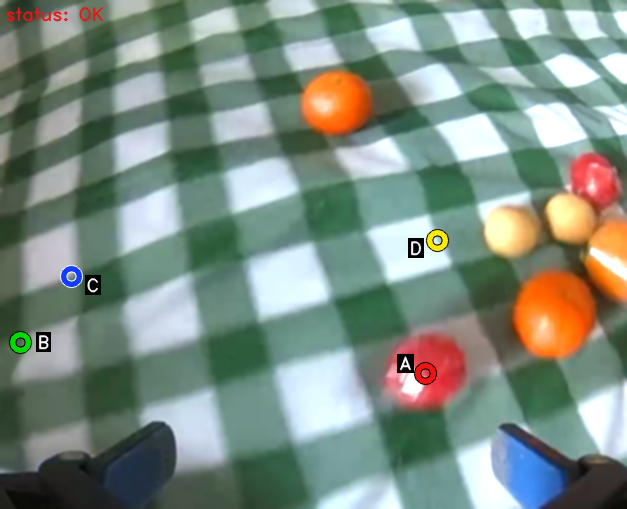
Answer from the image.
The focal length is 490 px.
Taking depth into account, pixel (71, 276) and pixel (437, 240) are 18.0 cm apart.
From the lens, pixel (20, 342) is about 20.3 cm away.
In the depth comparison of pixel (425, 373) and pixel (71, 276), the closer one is pixel (425, 373).
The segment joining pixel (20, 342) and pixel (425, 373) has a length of 18.7 cm.
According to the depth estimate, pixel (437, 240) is 22.3 cm from the camera.
